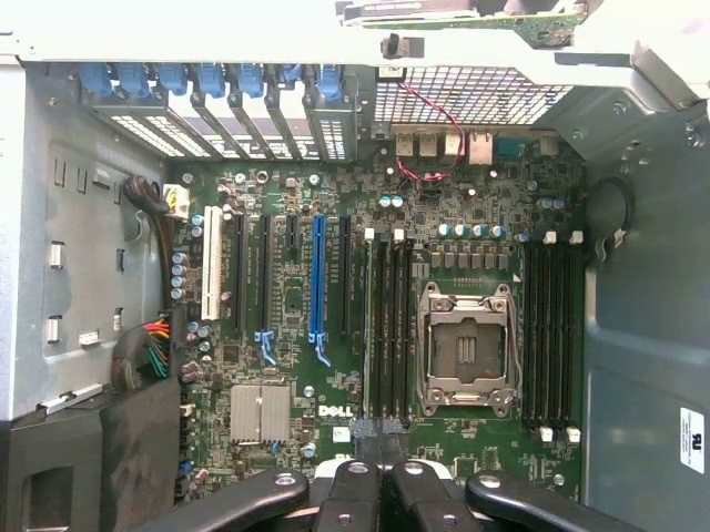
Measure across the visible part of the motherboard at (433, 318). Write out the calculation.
Physical span ≈ 30.7 cm
Opposite edges: (189, 318), (581, 318)
Span in pixels = 581 - 189 = 392 px
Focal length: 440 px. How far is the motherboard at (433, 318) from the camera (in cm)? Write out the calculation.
Depth = focal length · physical span / span in pixels = 440 · 30.7 / 392 = 34.5 cm
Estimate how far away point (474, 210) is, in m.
0.344
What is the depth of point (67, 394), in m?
0.234
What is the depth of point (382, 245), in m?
0.338
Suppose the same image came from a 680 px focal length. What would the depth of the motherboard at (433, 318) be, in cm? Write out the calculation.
Depth = focal length · physical span / span in pixels = 680 · 30.7 / 392 = 53.3 cm
